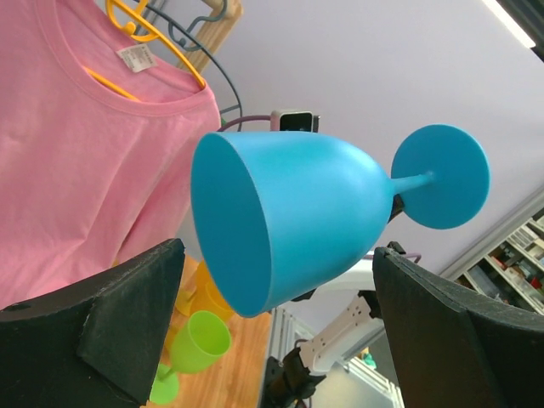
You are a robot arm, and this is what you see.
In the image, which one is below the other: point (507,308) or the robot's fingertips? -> point (507,308)
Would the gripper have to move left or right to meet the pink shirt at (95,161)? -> left
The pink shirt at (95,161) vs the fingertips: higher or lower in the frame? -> higher
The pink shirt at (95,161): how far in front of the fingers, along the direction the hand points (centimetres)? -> 24.9 cm
